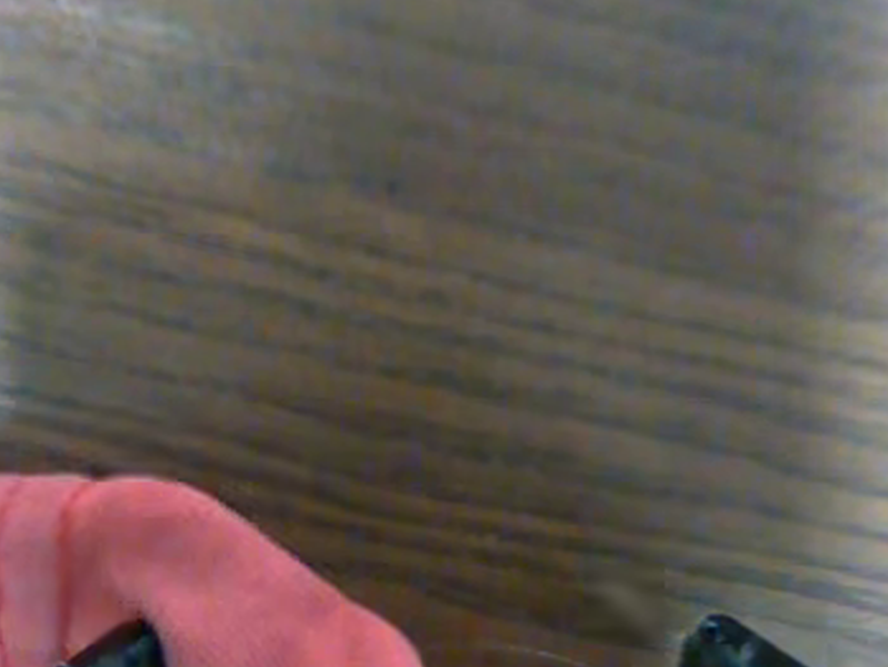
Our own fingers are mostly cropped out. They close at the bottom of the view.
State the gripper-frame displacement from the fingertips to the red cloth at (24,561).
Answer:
Left 0.043m; up 0.015m; back 0.000m.
